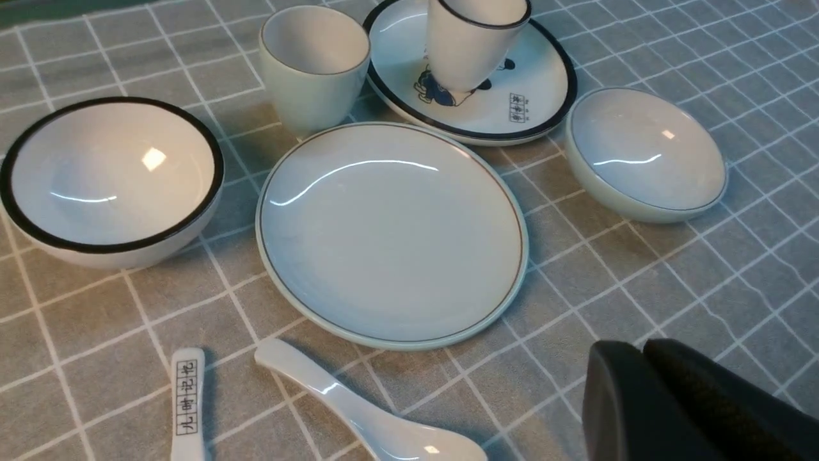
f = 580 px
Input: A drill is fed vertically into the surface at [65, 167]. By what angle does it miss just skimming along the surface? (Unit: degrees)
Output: Approx. 49°
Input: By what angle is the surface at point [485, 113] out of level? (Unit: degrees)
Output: Approx. 2°
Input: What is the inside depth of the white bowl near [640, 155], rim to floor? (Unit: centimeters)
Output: Approx. 4 centimetres
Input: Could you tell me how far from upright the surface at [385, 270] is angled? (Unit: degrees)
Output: Approx. 88°
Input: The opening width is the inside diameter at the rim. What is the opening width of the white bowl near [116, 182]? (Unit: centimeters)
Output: Approx. 10 centimetres
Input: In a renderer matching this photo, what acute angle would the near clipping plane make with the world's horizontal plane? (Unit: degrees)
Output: Approx. 36°
